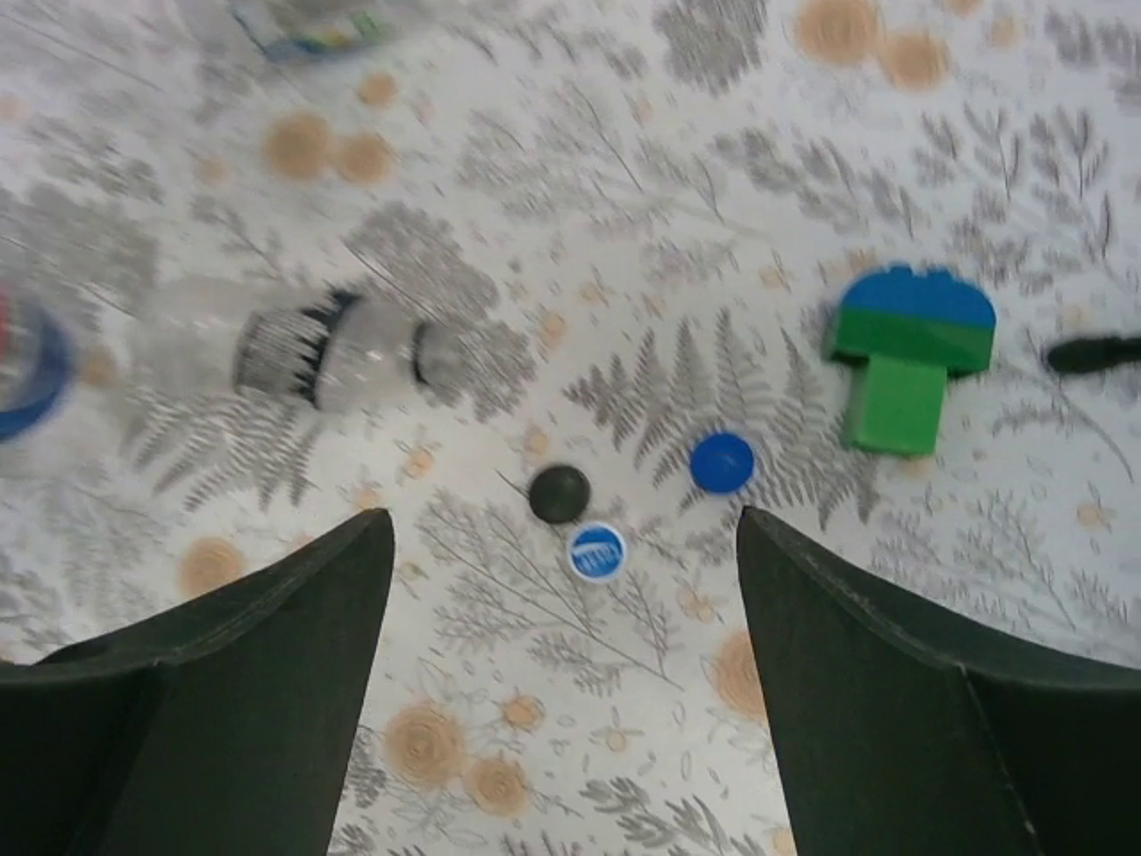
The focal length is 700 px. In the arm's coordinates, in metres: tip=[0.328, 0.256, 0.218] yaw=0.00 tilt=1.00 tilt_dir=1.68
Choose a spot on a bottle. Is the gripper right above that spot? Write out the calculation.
Bottle: pixel (339, 352)
Where the gripper would land: (638, 521)
Gap right in the picture ≈ -0.128 m
Gap up in the picture ≈ 0.076 m
Picture right, in the arm's axes = (cos(yaw), sin(yaw)) = (cos(0.00), sin(0.00)) = (1.000, 0.000)
Picture up, in the arm's axes = (-sin(yaw), cos(yaw)) = (0.000, 1.000)
Move = gap right × picture right + gap up × picture up = -0.128 × (1.000, 0.000) + 0.076 × (0.000, 1.000) = (-0.128, 0.076) m
Goal = tip + move = (0.328, 0.256) + (-0.128, 0.076) = (0.200, 0.332) m
Distance to move = √((-0.128)² + 0.076²) = 0.149 m
Lined up (within 0.02 m)? 0.149 ≥ 0.02, so no
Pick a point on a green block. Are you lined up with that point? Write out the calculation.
Green block: pixel (897, 393)
Where the gripper would land: (638, 521)
Gap right in the picture ≈ 0.113 m
Gap up in the picture ≈ 0.054 m
Picture right, in the arm's axes = (cos(yaw), sin(yaw)) = (cos(0.00), sin(0.00)) = (1.000, 0.000)
Picture up, in the arm's axes = (-sin(yaw), cos(yaw)) = (0.000, 1.000)
Move = gap right × picture right + gap up × picture up = 0.113 × (1.000, 0.000) + 0.054 × (0.000, 1.000) = (0.113, 0.054) m
Goal = tip + move = (0.328, 0.256) + (0.113, 0.054) = (0.441, 0.310) m
Distance to move = √(0.113² + 0.054²) = 0.125 m
Lined up (within 0.02 m)? 0.125 ≥ 0.02, so no
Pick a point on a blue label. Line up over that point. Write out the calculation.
Blue label: pixel (596, 551)
Where the gripper would land: (638, 521)
Gap right in the picture ≈ -0.019 m
Gap up in the picture ≈ -0.014 m
Picture right, in the arm's axes = (cos(yaw), sin(yaw)) = (cos(0.00), sin(0.00)) = (1.000, 0.000)
Picture up, in the arm's axes = (-sin(yaw), cos(yaw)) = (0.000, 1.000)
Move = gap right × picture right + gap up × picture up = -0.019 × (1.000, 0.000) + (-0.014) × (0.000, 1.000) = (-0.019, -0.014) m
Goal = tip + move = (0.328, 0.256) + (-0.019, -0.014) = (0.309, 0.242) m
Distance to move = √((-0.019)² + (-0.014)²) = 0.024 m
Lined up to begin with (within 0.02 m)? 0.024 ≥ 0.02, so no
